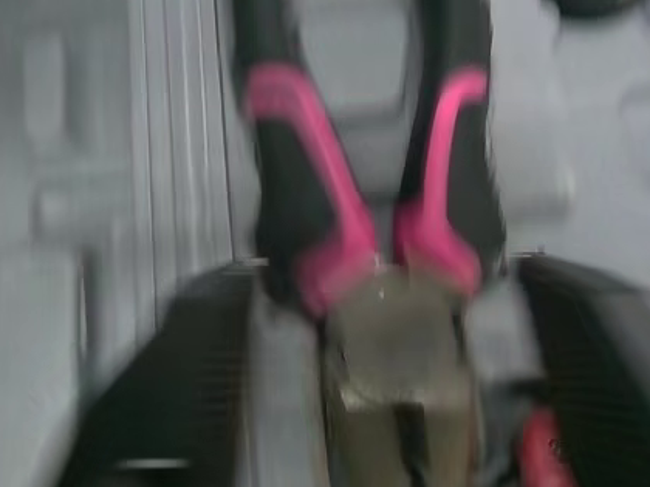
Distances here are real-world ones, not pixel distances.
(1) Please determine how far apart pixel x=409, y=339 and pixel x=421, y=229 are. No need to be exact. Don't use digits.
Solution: Two centimetres
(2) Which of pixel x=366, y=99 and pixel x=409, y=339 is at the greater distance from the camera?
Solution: Pixel x=366, y=99
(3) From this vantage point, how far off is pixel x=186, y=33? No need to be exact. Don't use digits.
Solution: Fourteen centimetres
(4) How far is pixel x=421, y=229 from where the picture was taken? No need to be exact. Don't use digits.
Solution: Twelve centimetres
